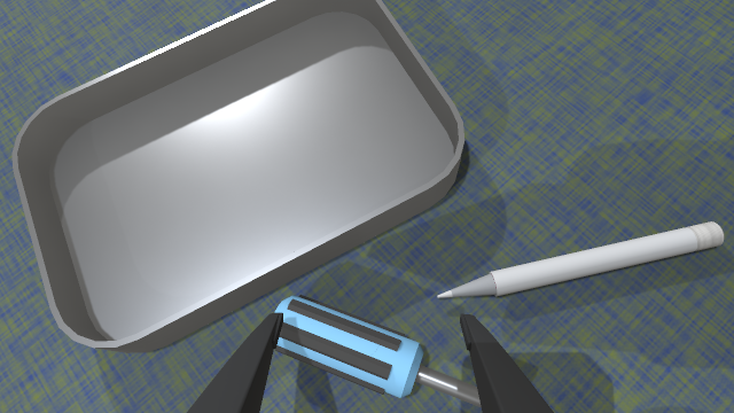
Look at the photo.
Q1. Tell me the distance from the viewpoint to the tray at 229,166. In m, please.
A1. 0.256 metres

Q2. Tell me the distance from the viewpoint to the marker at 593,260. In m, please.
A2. 0.217 metres

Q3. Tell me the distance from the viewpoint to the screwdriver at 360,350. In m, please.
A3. 0.198 metres

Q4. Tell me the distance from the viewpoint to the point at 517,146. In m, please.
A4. 0.251 metres

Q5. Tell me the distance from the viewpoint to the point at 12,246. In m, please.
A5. 0.254 metres

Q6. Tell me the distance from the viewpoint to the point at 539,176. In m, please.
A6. 0.244 metres

